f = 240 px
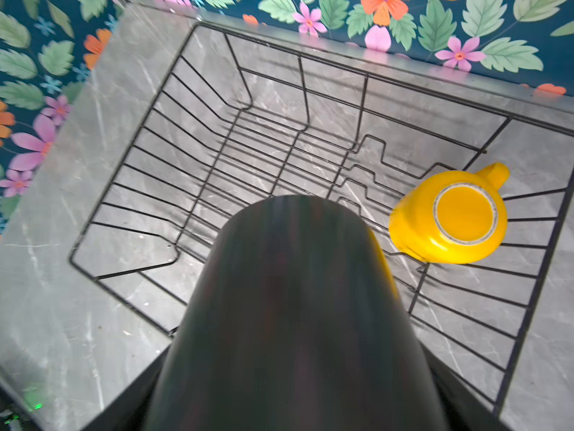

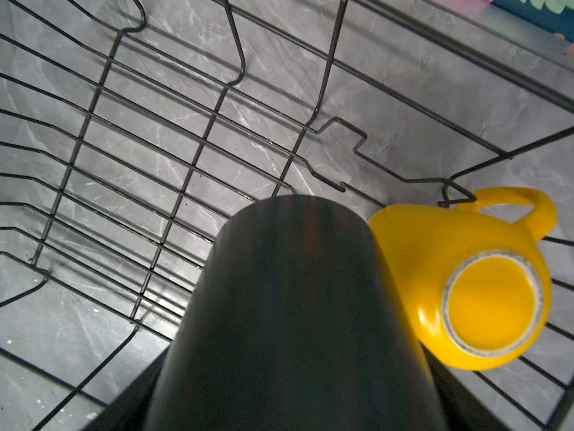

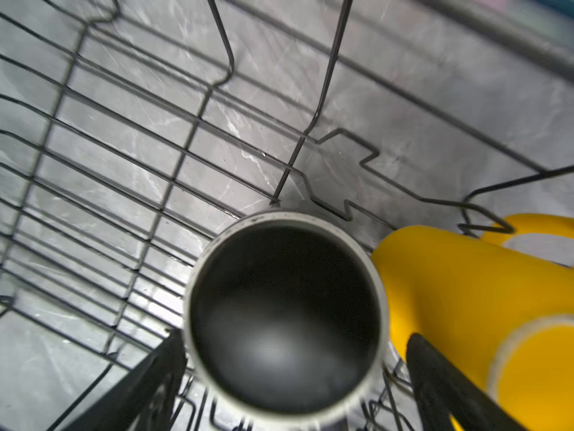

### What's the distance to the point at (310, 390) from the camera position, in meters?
The image puts the point at (310, 390) at a depth of 0.095 m.

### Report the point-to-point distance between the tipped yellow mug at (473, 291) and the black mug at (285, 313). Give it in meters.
Between the tipped yellow mug at (473, 291) and the black mug at (285, 313), the distance is 0.076 m.

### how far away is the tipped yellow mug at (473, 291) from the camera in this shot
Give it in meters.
The depth of the tipped yellow mug at (473, 291) is 0.096 m.

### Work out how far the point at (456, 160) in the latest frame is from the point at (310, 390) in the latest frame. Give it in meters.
The distance separating the point at (456, 160) in the latest frame and the point at (310, 390) in the latest frame is roughly 0.202 m.

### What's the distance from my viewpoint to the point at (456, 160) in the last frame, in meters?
In camera coordinates, the point at (456, 160) in the last frame has a depth of 0.201 m.

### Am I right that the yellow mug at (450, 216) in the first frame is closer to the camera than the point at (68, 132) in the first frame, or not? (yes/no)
yes

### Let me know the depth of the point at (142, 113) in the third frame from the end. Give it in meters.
The point at (142, 113) in the third frame from the end is at a depth of 0.469 m.

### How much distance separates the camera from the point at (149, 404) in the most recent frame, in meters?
The range from the camera to the point at (149, 404) in the most recent frame is 0.080 m.

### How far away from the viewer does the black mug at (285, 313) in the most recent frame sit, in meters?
The depth of the black mug at (285, 313) in the most recent frame is 0.092 m.

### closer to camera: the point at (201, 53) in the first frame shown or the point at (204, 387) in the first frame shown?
Weighing the point at (201, 53) in the first frame shown against the point at (204, 387) in the first frame shown for camera distance, the nearer is the point at (204, 387) in the first frame shown.

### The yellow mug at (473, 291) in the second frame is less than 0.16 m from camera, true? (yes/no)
yes

